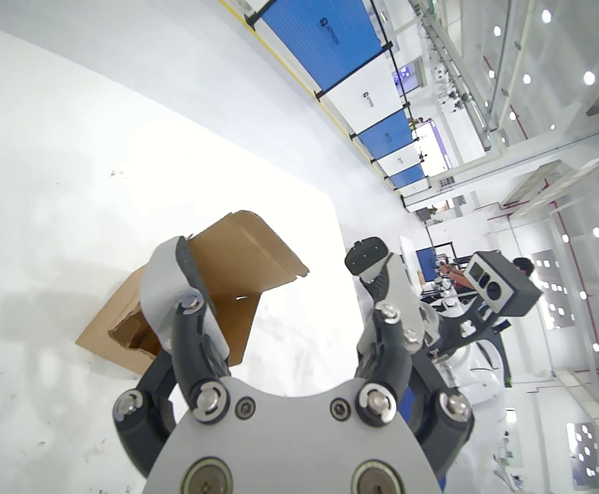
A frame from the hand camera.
The distance between the lens and the spot at column 211, row 107 is 1.40 m.
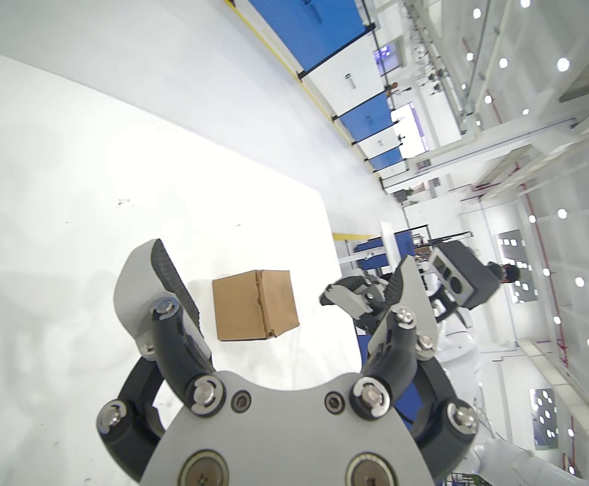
The distance between the lens and the spot at column 55, row 170 is 0.19 m.
